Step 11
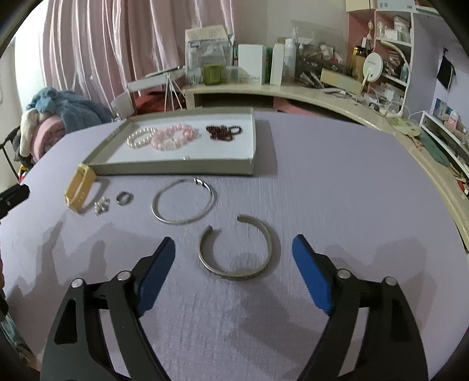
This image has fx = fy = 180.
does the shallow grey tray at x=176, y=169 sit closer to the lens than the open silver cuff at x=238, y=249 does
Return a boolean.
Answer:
False
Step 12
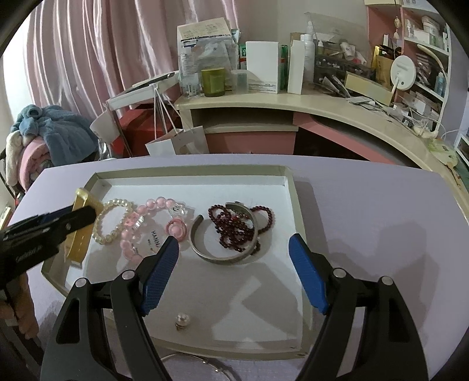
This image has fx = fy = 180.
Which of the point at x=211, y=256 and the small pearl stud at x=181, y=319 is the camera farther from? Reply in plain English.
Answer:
Depth comparison of the point at x=211, y=256 and the small pearl stud at x=181, y=319: the farther is the point at x=211, y=256.
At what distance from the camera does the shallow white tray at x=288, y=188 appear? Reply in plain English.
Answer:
The estimated depth of the shallow white tray at x=288, y=188 from the camera is 196mm.
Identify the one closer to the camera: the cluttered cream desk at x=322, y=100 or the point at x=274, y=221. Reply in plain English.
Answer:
Of the point at x=274, y=221 and the cluttered cream desk at x=322, y=100, the one nearer the lens is the point at x=274, y=221.
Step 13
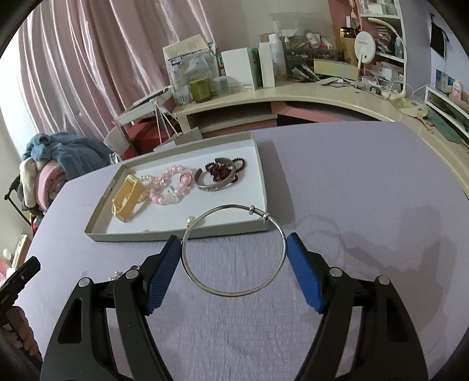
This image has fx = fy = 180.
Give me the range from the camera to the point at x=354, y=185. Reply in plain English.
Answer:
From the lens, the point at x=354, y=185 is about 213mm away.
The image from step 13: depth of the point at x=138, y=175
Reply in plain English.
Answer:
The distance from the camera to the point at x=138, y=175 is 352mm.
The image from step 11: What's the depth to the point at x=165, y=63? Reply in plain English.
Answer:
The range from the camera to the point at x=165, y=63 is 815mm.
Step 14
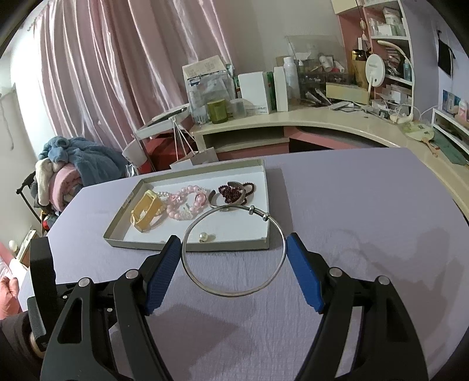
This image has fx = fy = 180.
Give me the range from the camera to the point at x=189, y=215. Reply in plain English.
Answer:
From the viewpoint of this photo, the point at x=189, y=215 is 303mm away.
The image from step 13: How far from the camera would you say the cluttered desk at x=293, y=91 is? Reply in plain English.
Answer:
Relative to the camera, the cluttered desk at x=293, y=91 sits at a depth of 582mm.
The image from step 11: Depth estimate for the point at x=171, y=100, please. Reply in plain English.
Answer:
In camera coordinates, the point at x=171, y=100 has a depth of 651mm.
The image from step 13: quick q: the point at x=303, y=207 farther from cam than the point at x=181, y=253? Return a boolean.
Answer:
True
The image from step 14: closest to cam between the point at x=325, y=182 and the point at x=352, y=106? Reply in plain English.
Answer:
Between the point at x=325, y=182 and the point at x=352, y=106, the one that comes first in depth is the point at x=325, y=182.
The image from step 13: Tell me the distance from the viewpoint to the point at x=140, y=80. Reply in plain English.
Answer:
The camera sees the point at x=140, y=80 at a depth of 812mm.
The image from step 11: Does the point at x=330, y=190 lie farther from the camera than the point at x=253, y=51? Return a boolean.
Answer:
False
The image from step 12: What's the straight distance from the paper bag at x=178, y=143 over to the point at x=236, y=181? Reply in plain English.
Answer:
The real-world distance between the paper bag at x=178, y=143 and the point at x=236, y=181 is approximately 373mm.
